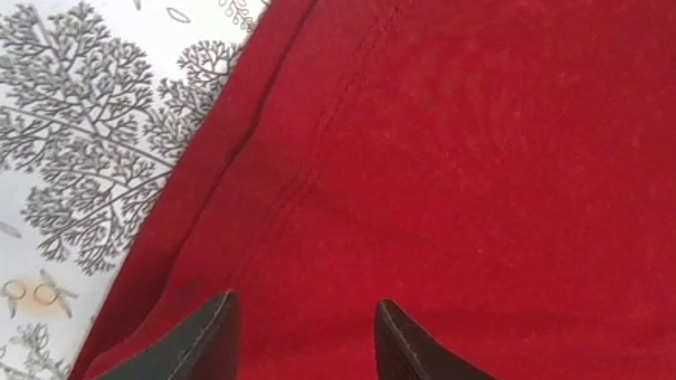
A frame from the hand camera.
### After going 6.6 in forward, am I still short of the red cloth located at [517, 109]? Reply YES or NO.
NO

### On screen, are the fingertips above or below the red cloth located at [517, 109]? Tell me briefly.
In the image, the fingertips are below the red cloth located at [517, 109].

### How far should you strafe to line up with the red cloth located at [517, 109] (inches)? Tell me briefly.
About 2.6 in to the right.

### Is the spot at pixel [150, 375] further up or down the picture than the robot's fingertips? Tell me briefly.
In the picture, the spot at pixel [150, 375] appears further down.

